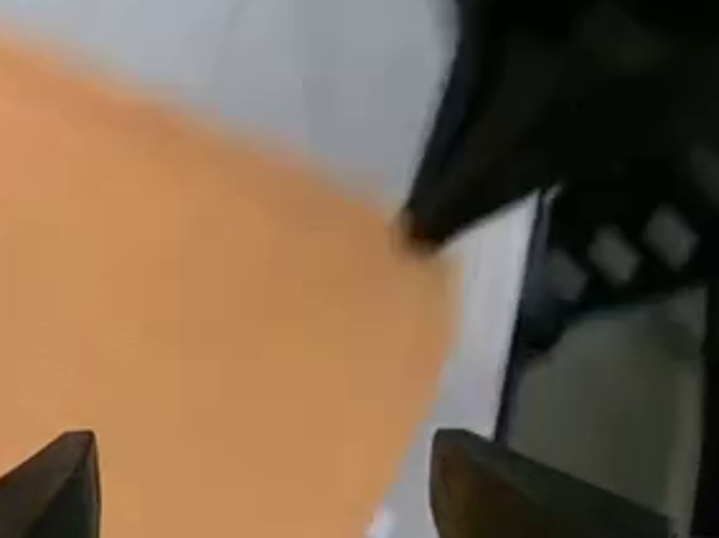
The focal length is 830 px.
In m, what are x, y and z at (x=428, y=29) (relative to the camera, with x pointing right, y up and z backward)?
(0.034, 0.130, -0.475)

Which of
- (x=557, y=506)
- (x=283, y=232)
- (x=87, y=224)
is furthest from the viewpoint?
(x=283, y=232)

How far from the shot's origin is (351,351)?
0.35m

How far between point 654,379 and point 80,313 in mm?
2315

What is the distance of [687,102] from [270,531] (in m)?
0.19

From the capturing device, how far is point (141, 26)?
327mm

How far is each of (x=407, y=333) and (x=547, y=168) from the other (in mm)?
152

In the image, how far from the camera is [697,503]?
2172mm

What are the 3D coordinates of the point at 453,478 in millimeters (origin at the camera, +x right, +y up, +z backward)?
(11, -25, -100)

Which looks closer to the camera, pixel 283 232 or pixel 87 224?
pixel 87 224

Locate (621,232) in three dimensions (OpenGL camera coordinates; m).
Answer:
(0.200, 0.027, -0.710)

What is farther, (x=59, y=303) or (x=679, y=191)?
(x=679, y=191)

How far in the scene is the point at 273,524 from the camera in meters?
0.29

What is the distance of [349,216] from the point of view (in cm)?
37.7

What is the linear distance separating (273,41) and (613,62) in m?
0.20

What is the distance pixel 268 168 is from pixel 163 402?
120 millimetres

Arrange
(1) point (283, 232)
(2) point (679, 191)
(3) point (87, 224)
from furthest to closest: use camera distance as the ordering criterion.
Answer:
(2) point (679, 191)
(1) point (283, 232)
(3) point (87, 224)

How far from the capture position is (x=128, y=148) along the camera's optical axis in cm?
30.0

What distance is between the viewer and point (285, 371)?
0.32m

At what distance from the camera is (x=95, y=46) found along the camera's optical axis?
0.31 m

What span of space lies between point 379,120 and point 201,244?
14.3 cm

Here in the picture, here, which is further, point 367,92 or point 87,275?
point 367,92

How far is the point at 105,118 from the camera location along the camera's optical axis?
0.30m
